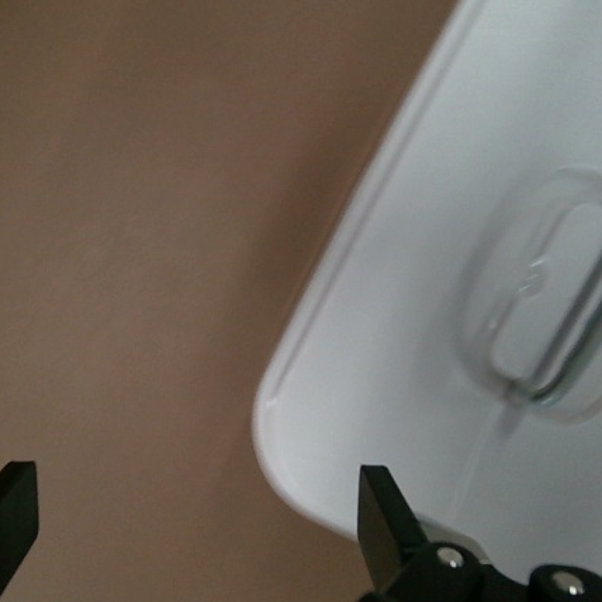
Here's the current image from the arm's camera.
the lid z-depth:
0.28 m
lateral correction for the lid:
right
Fingers up or down in cam image for the lid:
up
